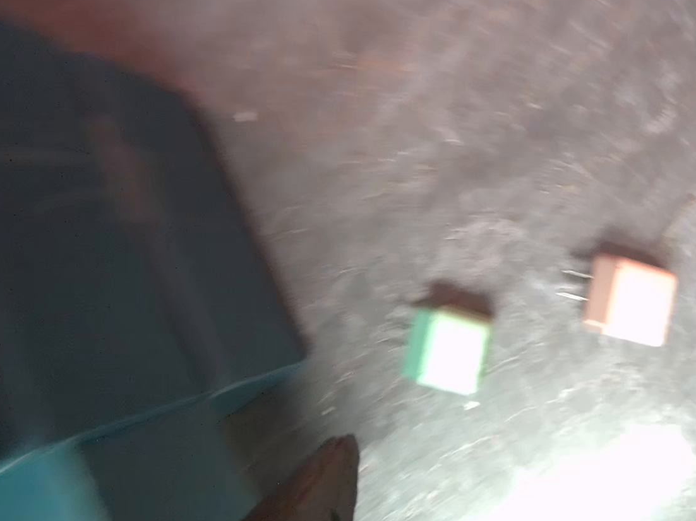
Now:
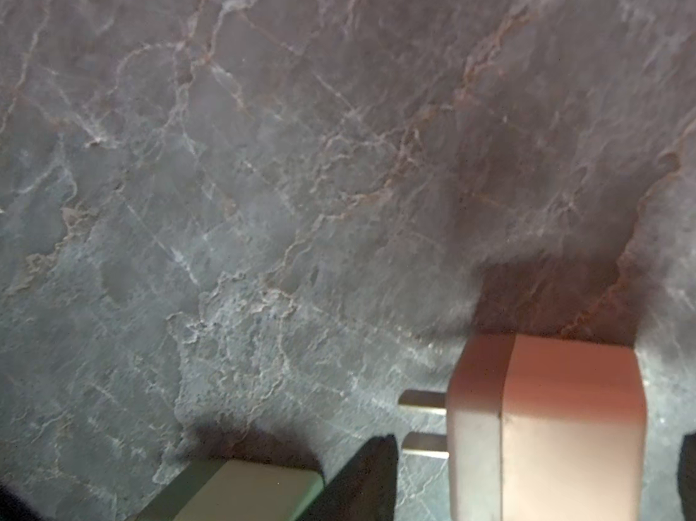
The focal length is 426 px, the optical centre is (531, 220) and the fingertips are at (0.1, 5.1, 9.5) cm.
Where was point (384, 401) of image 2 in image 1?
[541, 285]
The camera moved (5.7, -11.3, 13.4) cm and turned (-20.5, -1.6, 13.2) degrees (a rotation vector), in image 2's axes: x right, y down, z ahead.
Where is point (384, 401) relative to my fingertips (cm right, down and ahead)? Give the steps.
Match in image 1: (541, 285)
Lens distortion: small
With the camera's turn undone = (541, 285) rotated by (20.5, 1.6, -13.2) degrees = (550, 127)
Disparity in y = 127 - 401 = -274 px
Pixels from centre = 127 - 220 = -93 px
Depth = (focal length · move down - pixels from centre · move ahead) / disparity = (426 · (-11.3) - (-93) · 13.4) / (-274) = (-4813.8 - (-1246.2)) / (-274) = -3567.6 / (-274) = 13.0 cm
Right of the camera ≈ -4.5 cm
Down from the camera ≈ 5.2 cm
From the fingertips = (right, down, depth) - fingertips = (-4.5, 5.2, 13.0) - (0.1, 5.1, 9.5) = (-4.6, 0.1, 3.5) cm
Between the fingers? no
